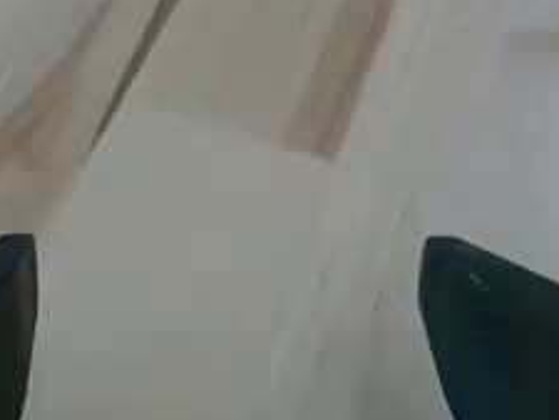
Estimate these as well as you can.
Please tell me whether pixel [108, 331] or pixel [257, 70] is farther from the camera.
A. pixel [108, 331] B. pixel [257, 70]
B.
Compute the norm of the vector from pixel [137, 411] to pixel [423, 212].
A. 32 millimeters B. 118 millimeters C. 61 millimeters D. 17 millimeters
C.
In this picture, how far from the camera is pixel [137, 411]?
A. 73 millimeters B. 132 millimeters
B.
What is the distance between the camera and pixel [423, 212]?
A. 151 millimeters B. 72 millimeters
A.
